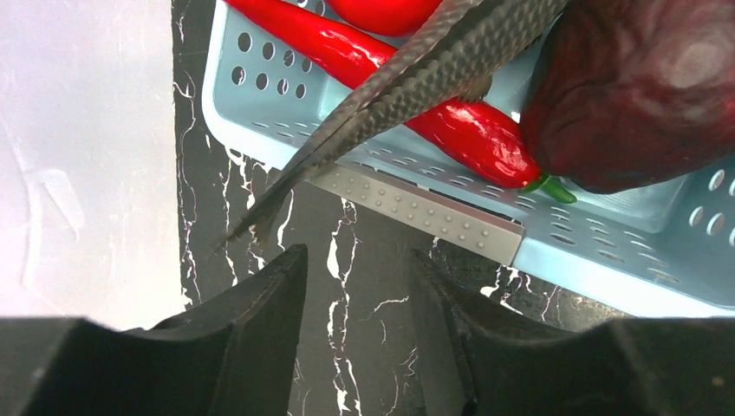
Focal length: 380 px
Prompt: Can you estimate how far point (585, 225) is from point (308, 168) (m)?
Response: Approximately 0.112 m

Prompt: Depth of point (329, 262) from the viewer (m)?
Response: Approximately 0.249 m

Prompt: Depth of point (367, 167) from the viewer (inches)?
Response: Approximately 5.8 in

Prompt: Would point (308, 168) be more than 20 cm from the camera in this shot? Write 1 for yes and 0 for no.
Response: 0

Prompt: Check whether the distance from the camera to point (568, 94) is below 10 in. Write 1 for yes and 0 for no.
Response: 1

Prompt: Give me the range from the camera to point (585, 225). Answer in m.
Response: Approximately 0.149 m

